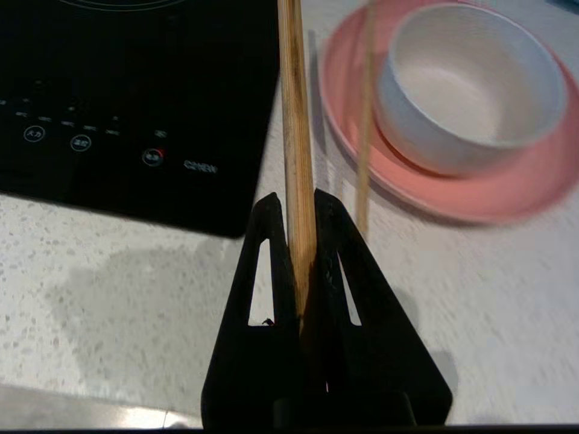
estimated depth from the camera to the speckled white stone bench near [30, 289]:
211 mm.
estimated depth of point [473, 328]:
245 mm.
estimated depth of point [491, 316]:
250 mm.
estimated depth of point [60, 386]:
195 mm.
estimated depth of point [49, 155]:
241 mm.
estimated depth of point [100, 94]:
264 mm.
